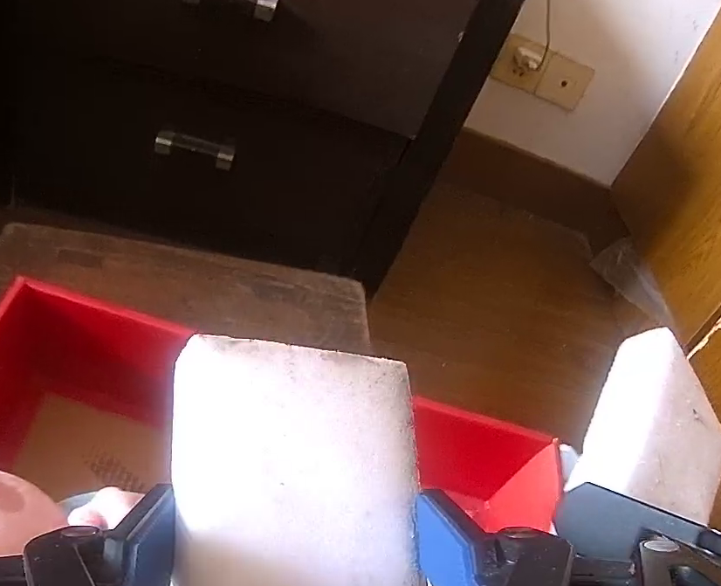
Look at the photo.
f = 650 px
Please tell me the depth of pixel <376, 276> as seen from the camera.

0.837 m.

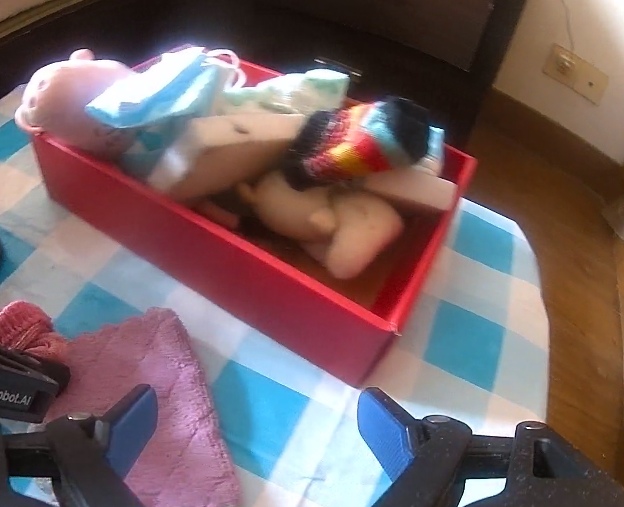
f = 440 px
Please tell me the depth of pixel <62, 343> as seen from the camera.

0.206 m.

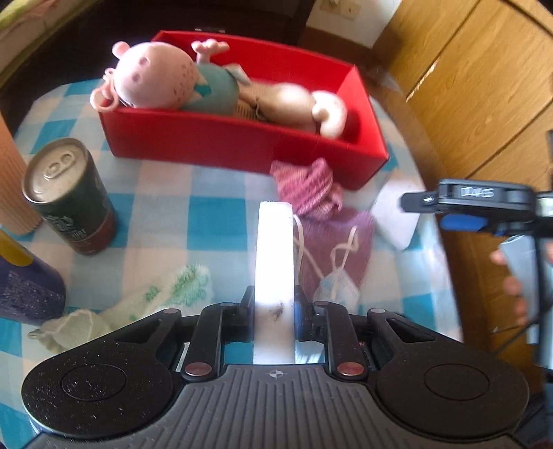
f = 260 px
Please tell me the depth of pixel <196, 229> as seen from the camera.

0.226 m.

